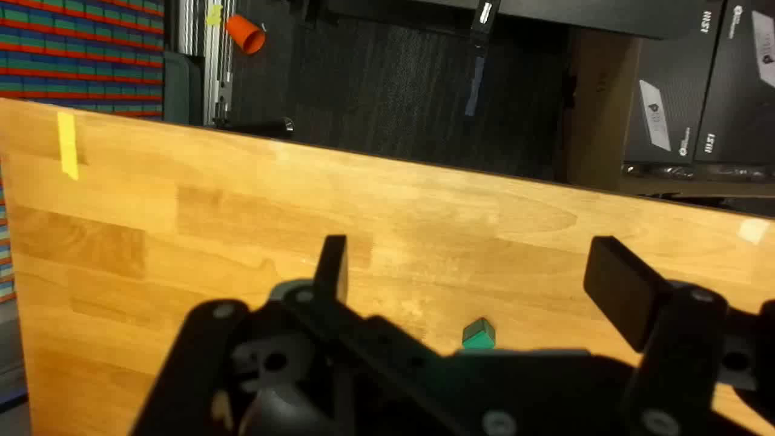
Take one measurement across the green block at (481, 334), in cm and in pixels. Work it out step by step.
Actual size ≈ 3.9 cm
Opposite edges: (462, 334), (495, 334)
Size in pixels = 495 - 462 = 33 px
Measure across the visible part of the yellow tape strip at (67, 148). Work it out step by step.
Actual size ≈ 8.9 cm
Opposite edges: (65, 113), (70, 178)
Size in pixels = sqrt((70 - 65)^2 + (178 - 113)^2) = 65 px
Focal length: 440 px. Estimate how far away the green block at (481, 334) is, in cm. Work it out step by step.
Depth = focal length * actual size / size in pixels = 440 * 3.9 / 33 = 52.0 cm
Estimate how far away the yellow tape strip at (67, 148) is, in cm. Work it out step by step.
Depth = focal length * actual size / size in pixels = 440 * 8.9 / 65 = 60.2 cm
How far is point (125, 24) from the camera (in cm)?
110.0
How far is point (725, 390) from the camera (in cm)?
50.7
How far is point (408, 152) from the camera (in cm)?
136.4
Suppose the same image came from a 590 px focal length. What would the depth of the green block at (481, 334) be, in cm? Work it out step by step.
Depth = focal length * actual size / size in pixels = 590 * 3.9 / 33 = 69.7 cm
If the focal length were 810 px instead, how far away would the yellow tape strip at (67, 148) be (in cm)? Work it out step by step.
Depth = focal length * actual size / size in pixels = 810 * 8.9 / 65 = 110.9 cm
